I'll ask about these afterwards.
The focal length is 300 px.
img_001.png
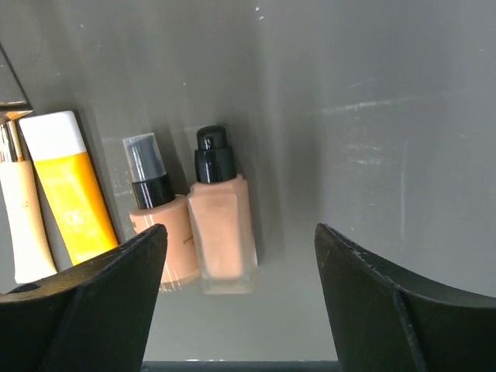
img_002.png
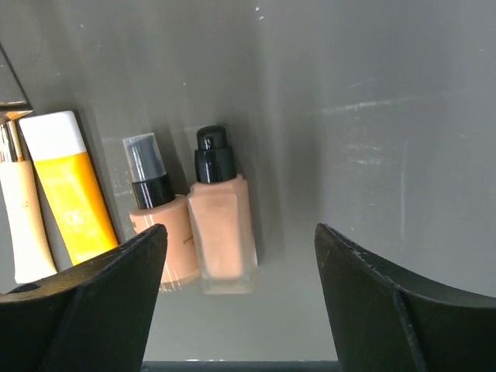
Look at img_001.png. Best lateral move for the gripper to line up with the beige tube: left.
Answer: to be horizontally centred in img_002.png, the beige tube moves right.
